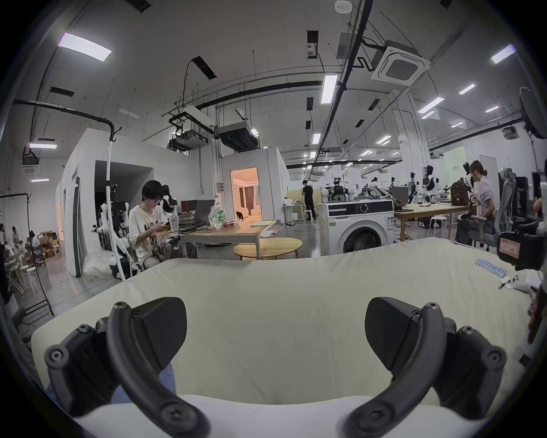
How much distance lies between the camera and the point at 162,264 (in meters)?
0.873

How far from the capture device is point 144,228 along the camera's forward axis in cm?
119.1

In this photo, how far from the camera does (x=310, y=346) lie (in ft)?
0.944

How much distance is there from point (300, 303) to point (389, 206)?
44.54 inches

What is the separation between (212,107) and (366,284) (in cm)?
697.1

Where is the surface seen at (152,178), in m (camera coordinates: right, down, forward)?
(-3.508, -1.176, 3.748)

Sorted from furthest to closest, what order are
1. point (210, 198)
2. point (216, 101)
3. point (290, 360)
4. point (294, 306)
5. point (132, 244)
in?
point (210, 198) > point (216, 101) > point (132, 244) > point (294, 306) > point (290, 360)

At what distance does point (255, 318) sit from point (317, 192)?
21.504 feet

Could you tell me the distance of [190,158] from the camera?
5.452 m

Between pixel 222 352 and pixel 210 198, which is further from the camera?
pixel 210 198

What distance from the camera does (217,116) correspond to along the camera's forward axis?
525.9cm

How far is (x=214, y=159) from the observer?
576.5 cm

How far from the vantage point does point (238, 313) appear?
1.426 ft

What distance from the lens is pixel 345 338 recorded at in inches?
11.40

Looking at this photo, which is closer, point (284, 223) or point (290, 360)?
point (290, 360)

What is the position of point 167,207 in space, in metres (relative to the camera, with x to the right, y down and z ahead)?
(-2.291, -0.268, 3.014)

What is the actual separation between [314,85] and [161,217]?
4097 millimetres

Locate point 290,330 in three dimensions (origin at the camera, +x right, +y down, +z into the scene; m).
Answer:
(0.042, 0.283, 0.349)

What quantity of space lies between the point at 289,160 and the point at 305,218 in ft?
11.197

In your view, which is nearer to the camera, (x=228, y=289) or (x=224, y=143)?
(x=228, y=289)

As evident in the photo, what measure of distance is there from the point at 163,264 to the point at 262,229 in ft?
2.360

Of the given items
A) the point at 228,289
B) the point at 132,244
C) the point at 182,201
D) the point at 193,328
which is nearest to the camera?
the point at 193,328

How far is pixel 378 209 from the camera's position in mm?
1122
